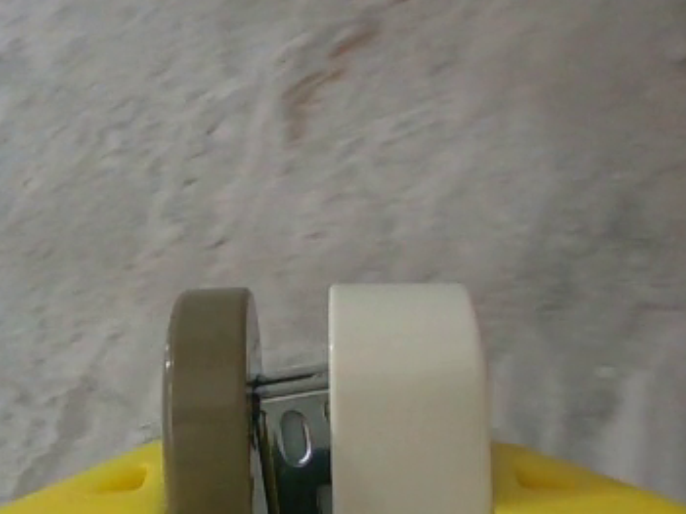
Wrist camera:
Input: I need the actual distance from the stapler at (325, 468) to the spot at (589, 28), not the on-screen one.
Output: 129 mm.
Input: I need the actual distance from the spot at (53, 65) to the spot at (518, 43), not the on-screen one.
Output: 99 mm.
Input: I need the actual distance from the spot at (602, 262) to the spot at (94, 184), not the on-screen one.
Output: 99 mm.
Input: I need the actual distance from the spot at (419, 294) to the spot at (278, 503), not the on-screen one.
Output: 25 mm.
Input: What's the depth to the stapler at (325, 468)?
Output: 78 mm.
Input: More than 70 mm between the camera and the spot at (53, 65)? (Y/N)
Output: Y.
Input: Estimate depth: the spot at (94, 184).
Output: 144 mm.
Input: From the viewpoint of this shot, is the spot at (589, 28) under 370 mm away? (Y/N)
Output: Y.
